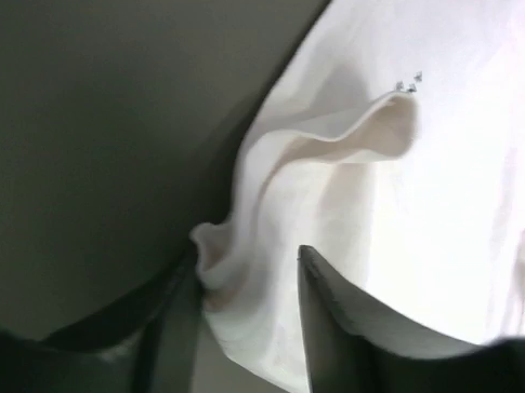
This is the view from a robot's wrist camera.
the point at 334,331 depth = 8.2 centimeters.
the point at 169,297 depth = 9.6 centimeters.
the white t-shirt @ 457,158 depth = 26.9 centimeters.
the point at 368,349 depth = 6.3 centimeters.
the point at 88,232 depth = 12.0 centimeters.
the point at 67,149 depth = 11.1 centimeters.
